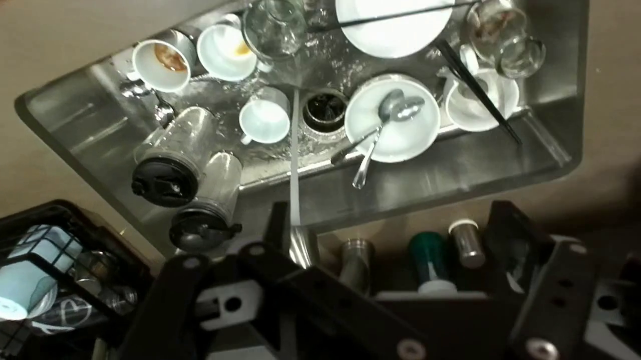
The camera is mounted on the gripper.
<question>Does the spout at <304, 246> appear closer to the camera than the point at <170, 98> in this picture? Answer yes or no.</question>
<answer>yes</answer>
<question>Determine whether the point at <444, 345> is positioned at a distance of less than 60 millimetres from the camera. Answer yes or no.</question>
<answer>no</answer>
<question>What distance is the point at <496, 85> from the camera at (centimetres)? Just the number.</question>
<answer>57.1</answer>
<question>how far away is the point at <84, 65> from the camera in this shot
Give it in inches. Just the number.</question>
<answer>18.2</answer>
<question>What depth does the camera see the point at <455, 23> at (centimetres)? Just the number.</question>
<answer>55.2</answer>
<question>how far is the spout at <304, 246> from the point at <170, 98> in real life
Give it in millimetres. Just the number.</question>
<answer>440</answer>
